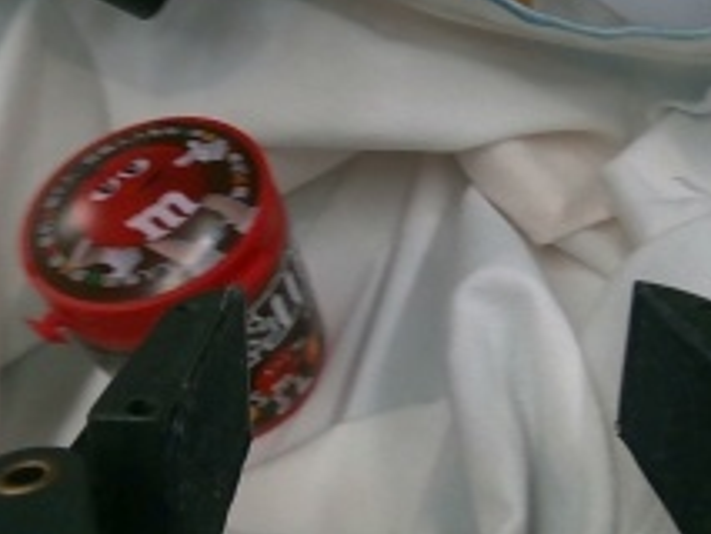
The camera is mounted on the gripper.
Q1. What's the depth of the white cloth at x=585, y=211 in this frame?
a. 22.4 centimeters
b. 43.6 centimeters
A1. a

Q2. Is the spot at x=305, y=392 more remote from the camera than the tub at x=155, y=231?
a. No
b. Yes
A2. b

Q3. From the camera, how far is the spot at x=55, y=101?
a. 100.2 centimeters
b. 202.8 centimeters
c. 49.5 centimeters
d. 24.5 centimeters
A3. d

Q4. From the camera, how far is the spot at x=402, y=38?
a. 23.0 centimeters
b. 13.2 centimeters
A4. a

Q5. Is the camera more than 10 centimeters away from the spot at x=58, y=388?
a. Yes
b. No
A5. a

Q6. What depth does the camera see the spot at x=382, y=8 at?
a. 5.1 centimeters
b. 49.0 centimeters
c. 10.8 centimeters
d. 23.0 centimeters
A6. d

